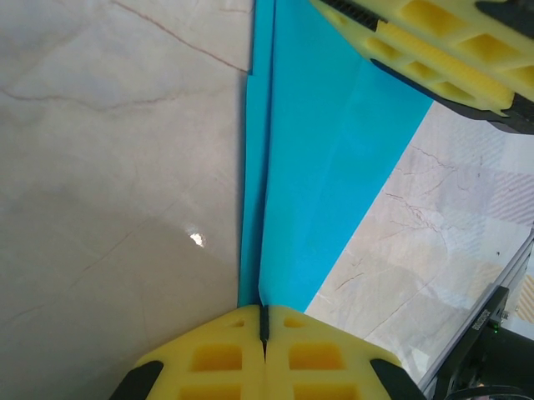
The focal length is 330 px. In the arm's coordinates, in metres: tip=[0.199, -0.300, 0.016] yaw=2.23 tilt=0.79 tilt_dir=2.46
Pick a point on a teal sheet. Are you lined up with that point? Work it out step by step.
Teal sheet: pixel (332, 122)
Spot straight below the gripper: (257, 319)
Gap right in the image ≈ 0.028 m
Gap up in the image ≈ 0.054 m
Image right, in the arm's axes = (cos(yaw), sin(yaw)) = (cos(2.23), sin(2.23)) = (-0.612, 0.790)
Image up, in the arm's axes = (-sin(yaw), cos(yaw)) = (-0.790, -0.612)
Move = gap right * image right + gap up * image up = 0.028 * (-0.612, 0.790) + 0.054 * (-0.790, -0.612) = (-0.060, -0.011) m
Goal = tip + move = (0.199, -0.300) + (-0.060, -0.011) = (0.139, -0.311) m
Distance to move = sqrt((-0.060)^2 + (-0.011)^2) = 0.061 m
Lined up (within 0.02 m)? 0.061 >= 0.02, so no
